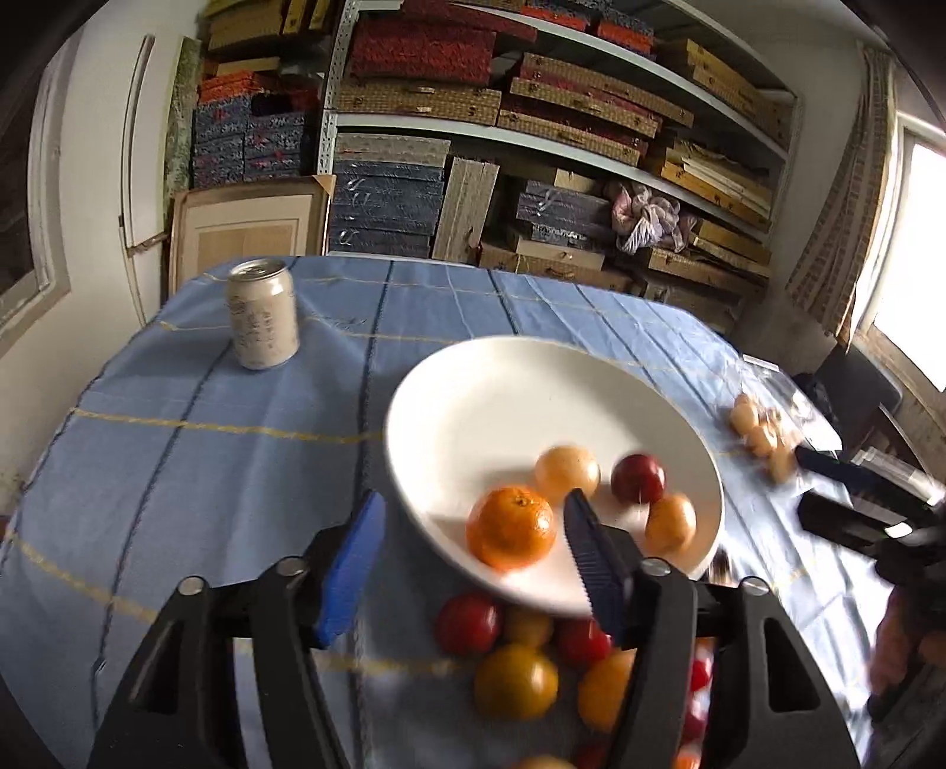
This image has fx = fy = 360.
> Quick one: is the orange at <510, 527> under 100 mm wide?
Yes.
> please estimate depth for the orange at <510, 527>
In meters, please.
0.169 m.
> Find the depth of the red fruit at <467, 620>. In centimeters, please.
14.7 cm.
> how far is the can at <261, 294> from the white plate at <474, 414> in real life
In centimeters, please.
20.4 cm.
